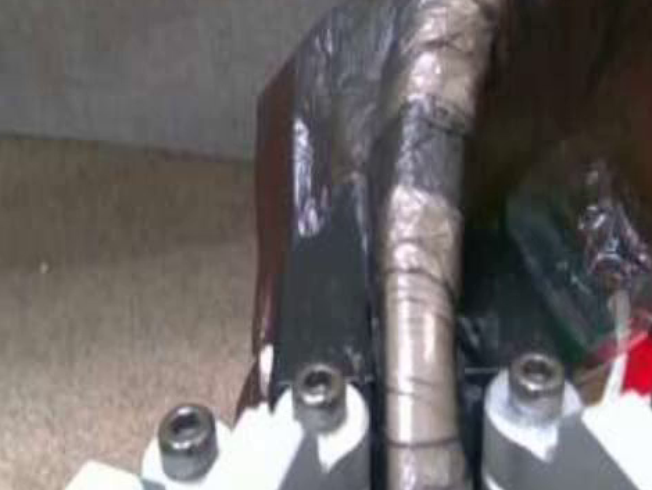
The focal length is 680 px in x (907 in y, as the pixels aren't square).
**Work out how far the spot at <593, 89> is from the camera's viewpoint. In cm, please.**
Approx. 18.6 cm.

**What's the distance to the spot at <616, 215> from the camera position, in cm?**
Approx. 19.4 cm.

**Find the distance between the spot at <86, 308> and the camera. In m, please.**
Approx. 0.500 m.

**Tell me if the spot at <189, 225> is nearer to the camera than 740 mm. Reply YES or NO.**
YES.

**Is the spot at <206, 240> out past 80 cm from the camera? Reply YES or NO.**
NO.

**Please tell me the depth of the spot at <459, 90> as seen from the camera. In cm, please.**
Approx. 11.9 cm.

